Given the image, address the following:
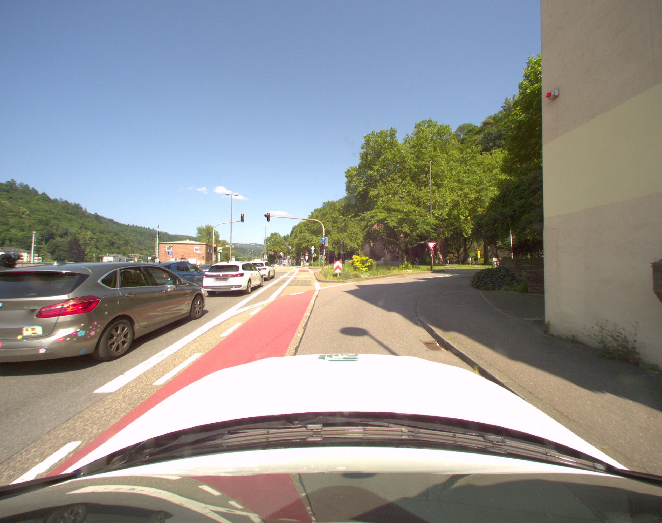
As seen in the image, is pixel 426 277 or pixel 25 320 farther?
pixel 426 277

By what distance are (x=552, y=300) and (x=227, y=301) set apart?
30.7ft

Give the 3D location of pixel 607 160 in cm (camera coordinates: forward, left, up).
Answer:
(349, -393, 142)

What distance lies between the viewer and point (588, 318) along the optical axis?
3.74 metres

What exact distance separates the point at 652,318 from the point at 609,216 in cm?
139

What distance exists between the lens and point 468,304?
290 inches

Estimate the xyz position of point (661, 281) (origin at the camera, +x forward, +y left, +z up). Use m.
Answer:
(2.59, -3.49, -0.20)

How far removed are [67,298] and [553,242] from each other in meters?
7.65

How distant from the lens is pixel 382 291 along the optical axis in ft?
37.1

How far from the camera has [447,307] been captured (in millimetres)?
7065

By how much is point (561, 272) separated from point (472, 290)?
601 centimetres

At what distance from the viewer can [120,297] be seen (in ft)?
13.7

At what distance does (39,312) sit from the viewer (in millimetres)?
3532

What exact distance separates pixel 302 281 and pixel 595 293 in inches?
599

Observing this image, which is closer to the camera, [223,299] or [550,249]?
[550,249]

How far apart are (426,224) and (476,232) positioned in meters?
8.54

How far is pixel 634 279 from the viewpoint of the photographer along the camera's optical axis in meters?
3.02

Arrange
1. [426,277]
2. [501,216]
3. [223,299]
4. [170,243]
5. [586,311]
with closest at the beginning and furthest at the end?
[586,311] → [223,299] → [501,216] → [426,277] → [170,243]

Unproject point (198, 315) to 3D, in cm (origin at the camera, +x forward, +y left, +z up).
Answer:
(677, 353, -142)

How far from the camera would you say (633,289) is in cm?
306

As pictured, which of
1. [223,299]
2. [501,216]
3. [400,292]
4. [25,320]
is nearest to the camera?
[25,320]

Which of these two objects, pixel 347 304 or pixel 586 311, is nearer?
pixel 586 311

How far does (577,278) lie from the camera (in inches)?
154
